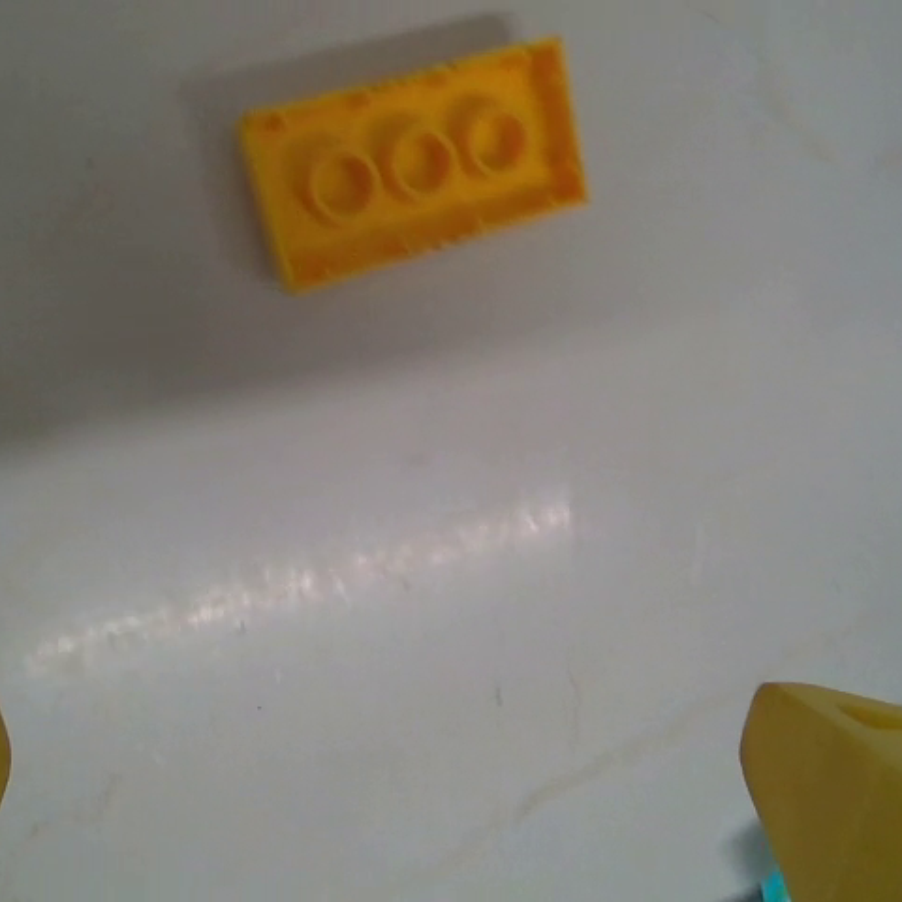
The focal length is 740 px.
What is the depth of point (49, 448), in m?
0.14
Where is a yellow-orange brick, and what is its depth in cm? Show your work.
Location: (382, 173)
Edges: (398, 79), (439, 245)
Size in the image = sqrt((439 - 398)**2 + (245 - 79)**2) = 171 px
True size ~ 3.0 cm
Distance = focal length * true size / size in the image = 740 * 3.0 / 171 = 13.0 cm
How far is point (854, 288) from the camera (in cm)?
19.0
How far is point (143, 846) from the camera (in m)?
0.17
